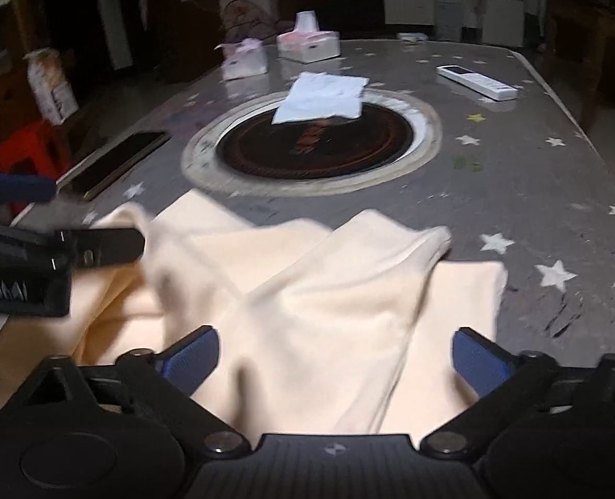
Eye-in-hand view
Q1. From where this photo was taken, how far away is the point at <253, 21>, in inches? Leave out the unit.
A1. 140.4

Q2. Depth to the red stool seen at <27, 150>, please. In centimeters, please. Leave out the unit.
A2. 145.5

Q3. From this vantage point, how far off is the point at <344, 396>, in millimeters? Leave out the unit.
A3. 177

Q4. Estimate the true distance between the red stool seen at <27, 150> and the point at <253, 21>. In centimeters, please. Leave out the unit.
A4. 299.3

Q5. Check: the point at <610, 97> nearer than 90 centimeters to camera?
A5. no

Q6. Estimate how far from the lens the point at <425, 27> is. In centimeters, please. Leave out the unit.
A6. 389.4

